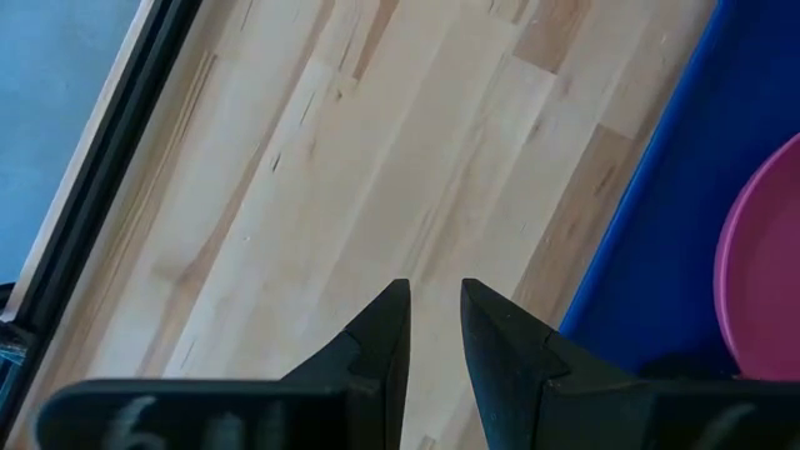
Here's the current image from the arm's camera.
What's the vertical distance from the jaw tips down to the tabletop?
211 mm

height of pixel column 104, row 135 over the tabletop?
17 mm

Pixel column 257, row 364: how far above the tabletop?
0 mm

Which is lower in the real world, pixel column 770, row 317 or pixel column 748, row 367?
pixel column 770, row 317

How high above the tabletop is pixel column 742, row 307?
24 mm

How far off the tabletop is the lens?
320 mm

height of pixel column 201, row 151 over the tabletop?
0 mm

